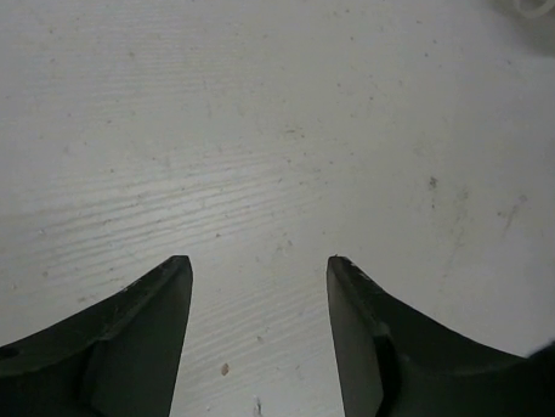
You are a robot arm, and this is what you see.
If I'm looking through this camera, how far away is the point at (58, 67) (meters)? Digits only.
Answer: 0.242
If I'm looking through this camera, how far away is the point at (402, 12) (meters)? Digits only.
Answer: 0.378
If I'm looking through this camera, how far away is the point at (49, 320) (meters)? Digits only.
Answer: 0.211
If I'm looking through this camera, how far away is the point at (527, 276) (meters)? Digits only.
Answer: 0.366
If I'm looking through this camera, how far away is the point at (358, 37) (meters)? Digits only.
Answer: 0.348
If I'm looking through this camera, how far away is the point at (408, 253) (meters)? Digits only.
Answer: 0.317
